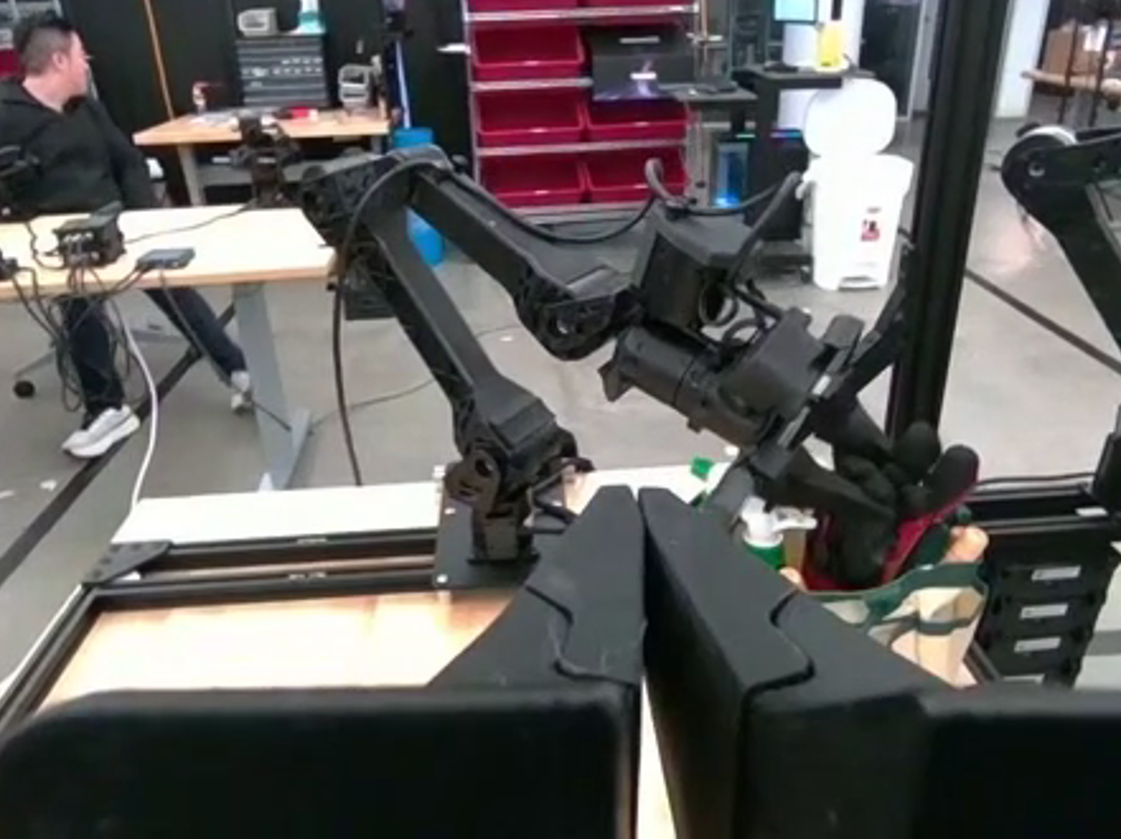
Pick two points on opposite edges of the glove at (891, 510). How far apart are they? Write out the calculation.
Real size ≈ 10.7 cm
Edges: (870, 585), (916, 426)
Apparent size = √((916 − 870)² + (585 − 426)²) = 166 px
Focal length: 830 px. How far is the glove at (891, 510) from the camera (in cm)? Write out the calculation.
Distance = focal length × real size ÷ apparent size = 830 × 10.7 ÷ 166 = 53.5 cm
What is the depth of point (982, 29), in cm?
56.9
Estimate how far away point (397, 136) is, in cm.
421.0
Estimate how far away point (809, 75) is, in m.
3.767
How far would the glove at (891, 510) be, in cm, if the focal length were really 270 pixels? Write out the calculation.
Distance = focal length × real size ÷ apparent size = 270 × 10.7 ÷ 166 = 17.4 cm
